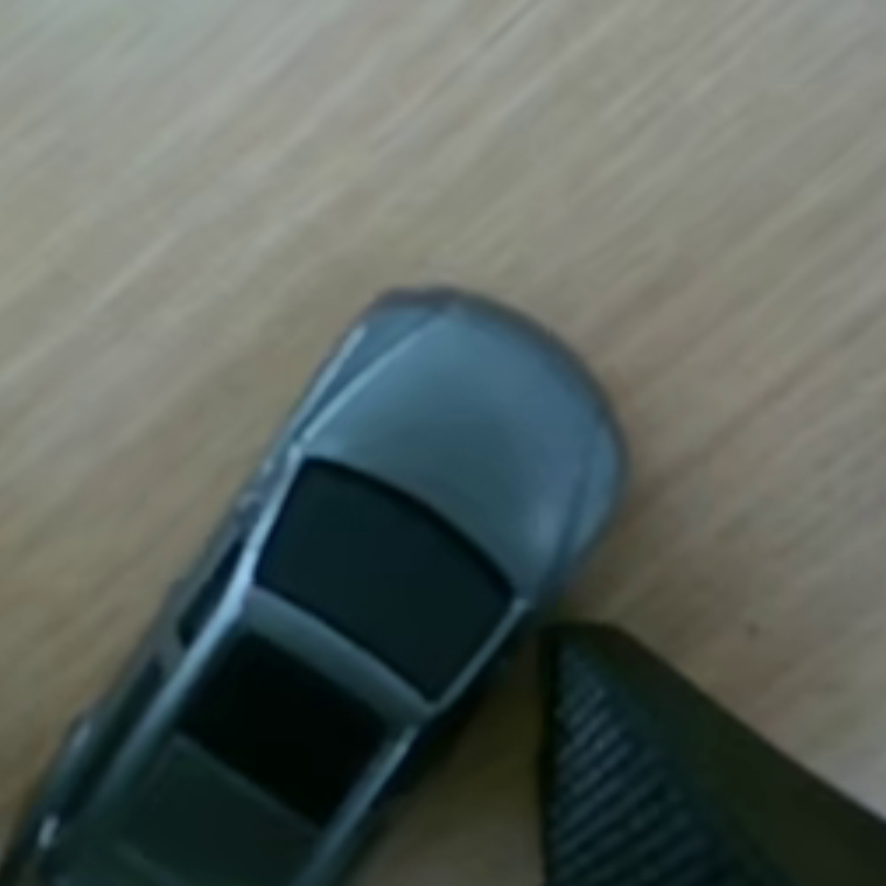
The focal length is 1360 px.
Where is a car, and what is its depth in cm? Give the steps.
Position in the image: (432, 495)
Endpoints: (185, 577), (439, 751)
Size in the image = √((439 − 185)² + (751 − 577)²) = 308 px
Physical size ≈ 2.3 cm
Depth = focal length × physical size / size in the image = 1360 × 2.3 / 308 = 10.2 cm
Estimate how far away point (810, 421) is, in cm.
10.5
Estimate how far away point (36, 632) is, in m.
0.112
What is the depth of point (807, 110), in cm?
10.3
